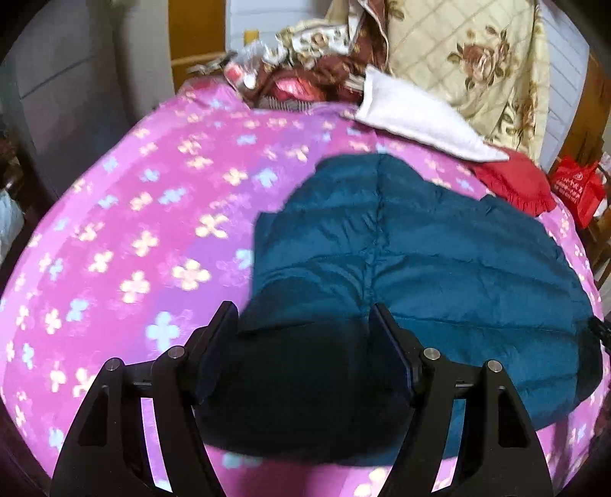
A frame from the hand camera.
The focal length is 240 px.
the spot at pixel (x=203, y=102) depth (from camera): 560 millimeters
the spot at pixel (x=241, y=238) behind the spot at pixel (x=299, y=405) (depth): 169 millimeters
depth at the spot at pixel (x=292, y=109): 632 millimeters
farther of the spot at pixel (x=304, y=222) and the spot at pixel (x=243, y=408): the spot at pixel (x=304, y=222)
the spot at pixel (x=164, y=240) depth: 260 millimeters
